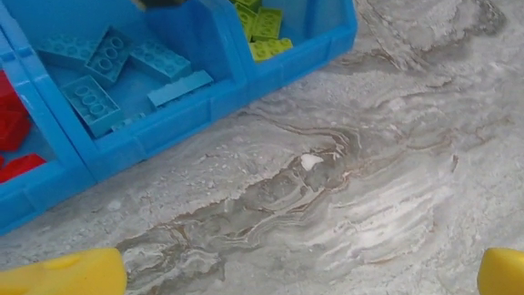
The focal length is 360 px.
**Question:** How far from the camera would you say the red lego at pixel 15,124 is? No need to be exact.
**Answer:** Maybe 321 millimeters.

**Question:** I need to line up with the green square brick at pixel 269,19. How far sideways? No need to be exact.
**Answer:** Approximately 40 millimeters to the left.

**Question:** How much farther forward along the gripper's pointing direction is the green square brick at pixel 269,19 than the fingertips? No need to be exact.
**Answer:** 420 millimeters forward.

**Question:** How big is the sideways gap from the hand to the red lego at pixel 15,124, and which way? No need to be exact.
**Answer:** Probably 259 millimeters to the left.

